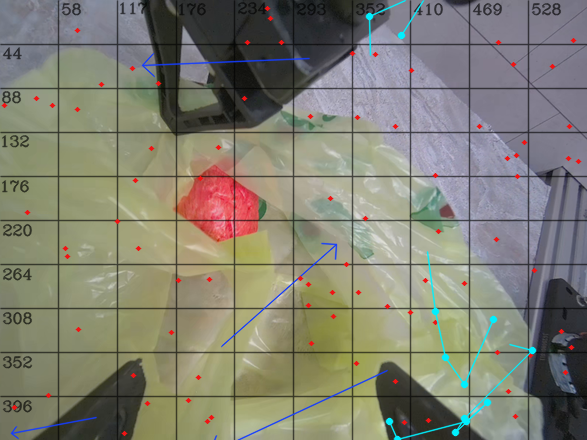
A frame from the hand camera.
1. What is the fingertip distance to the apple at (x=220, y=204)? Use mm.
112 millimetres.
